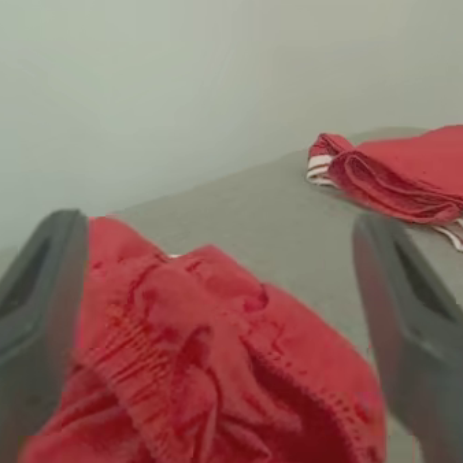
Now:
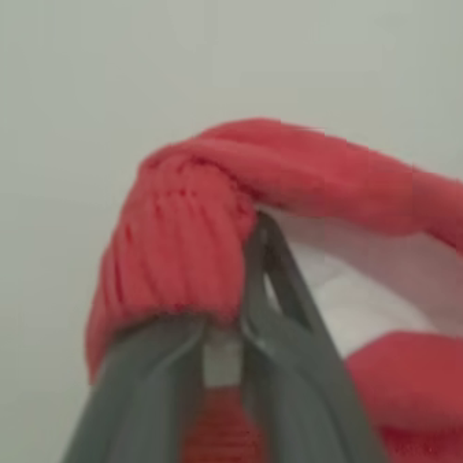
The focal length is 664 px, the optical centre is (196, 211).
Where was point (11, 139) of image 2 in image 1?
out of view
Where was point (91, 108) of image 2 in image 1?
out of view
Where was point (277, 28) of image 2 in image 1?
out of view
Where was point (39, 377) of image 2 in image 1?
out of view
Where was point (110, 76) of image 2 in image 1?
out of view
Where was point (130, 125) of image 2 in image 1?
out of view
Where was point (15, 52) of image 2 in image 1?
out of view
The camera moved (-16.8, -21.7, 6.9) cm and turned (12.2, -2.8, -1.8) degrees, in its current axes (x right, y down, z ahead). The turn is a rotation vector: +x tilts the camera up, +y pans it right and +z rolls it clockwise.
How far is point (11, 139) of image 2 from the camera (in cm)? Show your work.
Same point in image 1: out of view, so can't triangulate
Estimated depth ≈ 37.4 cm
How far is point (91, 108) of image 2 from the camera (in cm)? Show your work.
Same point in image 1: out of view, so can't triangulate
Estimated depth ≈ 40.1 cm
